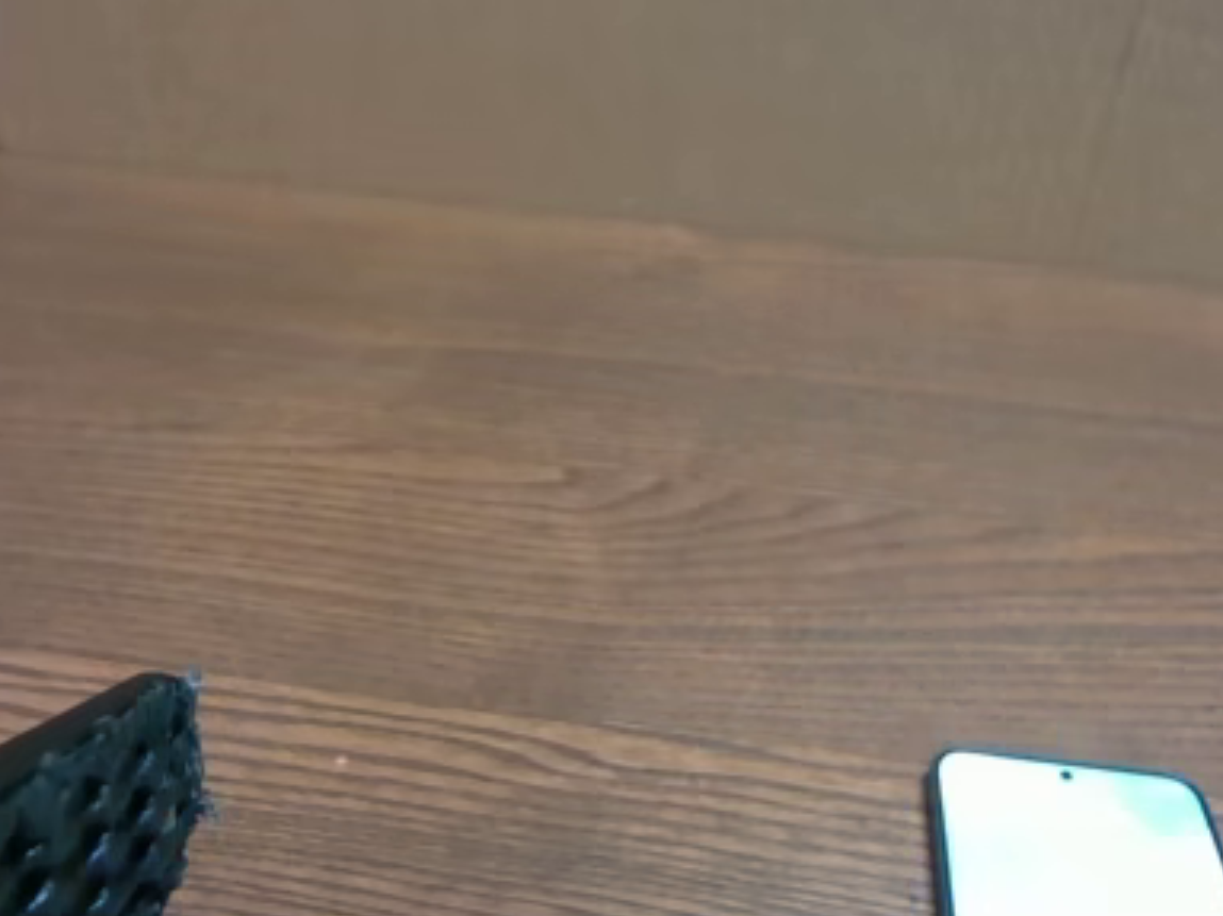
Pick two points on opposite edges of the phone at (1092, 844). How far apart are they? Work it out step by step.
True span ≈ 7.5 cm
Opposite edges: (937, 844), (1218, 844)
Span in pixels = 1218 − 937 = 281 px
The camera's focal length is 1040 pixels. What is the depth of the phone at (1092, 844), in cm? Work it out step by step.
Depth = focal length × true span / span in pixels = 1040 × 7.5 / 281 = 27.8 cm
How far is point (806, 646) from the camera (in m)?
0.333
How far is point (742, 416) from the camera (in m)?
0.446
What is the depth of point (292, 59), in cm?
59.6
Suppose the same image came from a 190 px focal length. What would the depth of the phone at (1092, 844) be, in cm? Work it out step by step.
Depth = focal length × true span / span in pixels = 190 × 7.5 / 281 = 5.1 cm
